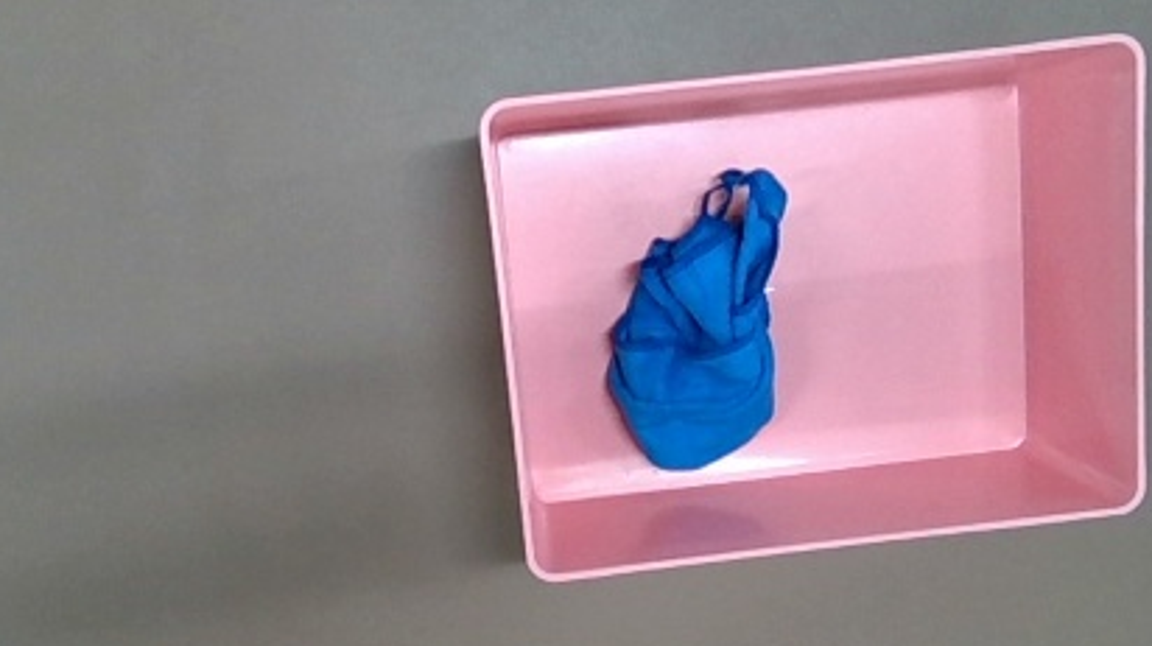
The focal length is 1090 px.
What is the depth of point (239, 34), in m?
0.590
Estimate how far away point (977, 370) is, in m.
0.633
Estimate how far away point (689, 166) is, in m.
0.610
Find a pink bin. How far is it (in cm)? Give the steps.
Location: (963, 258)
Opposite edges: (503, 343), (1142, 272)
Apparent size = sqrt((1142 - 503)**2 + (343 - 272)**2) = 643 px
Physical size ~ 33.2 cm
Depth = focal length * physical size / apparent size = 1090 * 33.2 / 643 = 56.3 cm
